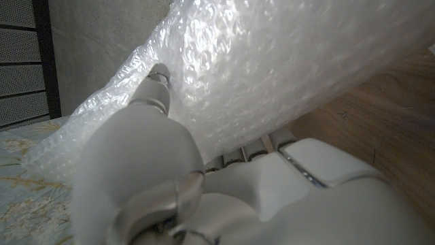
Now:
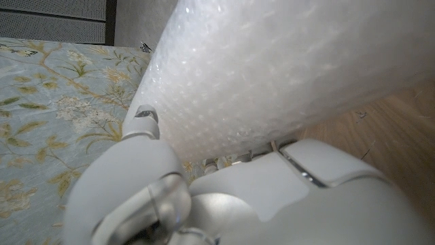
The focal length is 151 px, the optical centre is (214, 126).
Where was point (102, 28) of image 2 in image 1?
[42, 98]
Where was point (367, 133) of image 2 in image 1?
[360, 132]
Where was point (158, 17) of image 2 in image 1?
[109, 71]
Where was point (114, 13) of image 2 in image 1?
[55, 79]
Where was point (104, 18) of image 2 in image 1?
[43, 87]
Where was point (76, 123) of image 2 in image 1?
[37, 235]
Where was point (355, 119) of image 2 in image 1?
[339, 119]
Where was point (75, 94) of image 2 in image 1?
[26, 196]
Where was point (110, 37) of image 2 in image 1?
[54, 107]
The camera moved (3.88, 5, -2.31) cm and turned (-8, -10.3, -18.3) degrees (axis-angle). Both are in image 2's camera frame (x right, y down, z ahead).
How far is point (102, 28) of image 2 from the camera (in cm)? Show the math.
Match in image 1: (42, 98)
Lens distortion: small, but non-square pixels can throw off triangulation
Depth ≈ 132.3 cm
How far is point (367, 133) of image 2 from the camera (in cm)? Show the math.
Match in image 1: (360, 132)
Lens distortion: small
With the camera's turn undone = (360, 132) rotated by (8, 10.3, 18.3) degrees = (411, 170)
Disparity in x = 411 − 367 = 44 px
Pixels from centre = 411 − 214 = 197 px
Depth = (focal length × move right − pixels from centre × move ahead) / disparity = (151 × 3.88 − 197 × (-2.31)) / 44 = (585.88 − (-455.07)) / 44 = 1040.95 / 44 = 23.7 cm
